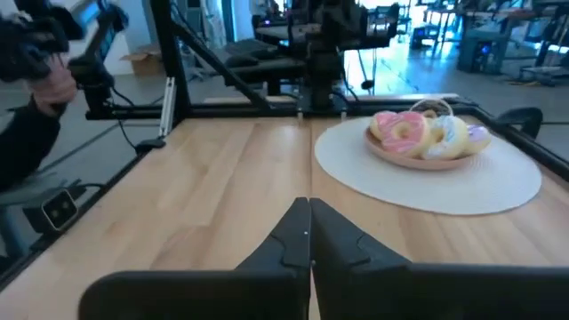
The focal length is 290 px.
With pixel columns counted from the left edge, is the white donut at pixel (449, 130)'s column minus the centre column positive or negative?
positive
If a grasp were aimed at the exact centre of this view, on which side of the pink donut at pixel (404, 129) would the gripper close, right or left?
left
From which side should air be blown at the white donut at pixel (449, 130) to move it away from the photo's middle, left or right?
left
